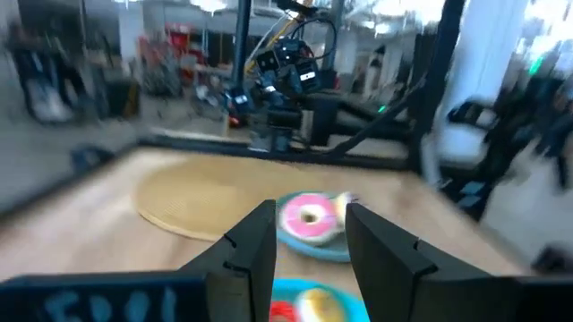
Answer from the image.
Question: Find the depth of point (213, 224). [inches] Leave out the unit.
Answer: 17.2

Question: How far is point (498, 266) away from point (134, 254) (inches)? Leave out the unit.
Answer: 19.4

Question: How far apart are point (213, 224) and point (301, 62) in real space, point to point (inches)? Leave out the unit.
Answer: 13.4

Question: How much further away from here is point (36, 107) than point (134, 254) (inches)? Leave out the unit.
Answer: 110.4

